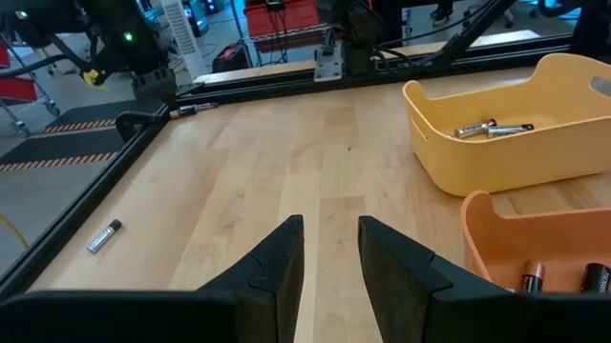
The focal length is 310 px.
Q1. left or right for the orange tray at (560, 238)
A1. right

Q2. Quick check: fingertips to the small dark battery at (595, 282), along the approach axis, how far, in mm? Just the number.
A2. 79

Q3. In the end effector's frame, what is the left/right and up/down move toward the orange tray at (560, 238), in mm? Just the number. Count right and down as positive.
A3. [179, 68]

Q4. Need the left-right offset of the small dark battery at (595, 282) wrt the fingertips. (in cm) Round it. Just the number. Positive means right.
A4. 19

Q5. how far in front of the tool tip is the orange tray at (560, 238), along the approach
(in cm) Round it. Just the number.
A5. 10

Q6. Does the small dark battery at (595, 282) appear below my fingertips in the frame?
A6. yes

